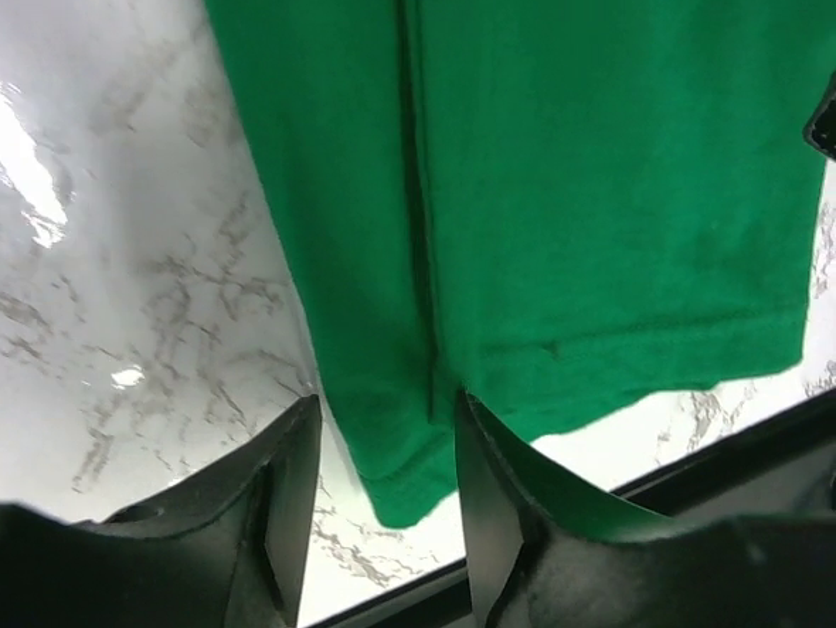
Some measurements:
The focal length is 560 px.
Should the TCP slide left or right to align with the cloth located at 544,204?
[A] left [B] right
[B] right
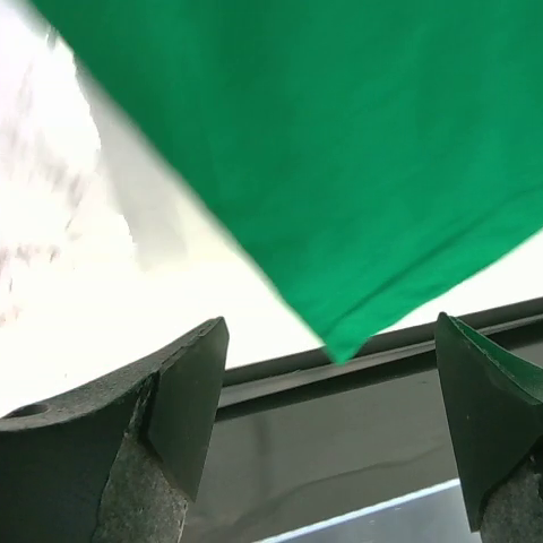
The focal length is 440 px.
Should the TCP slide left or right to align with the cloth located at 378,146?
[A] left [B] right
[B] right
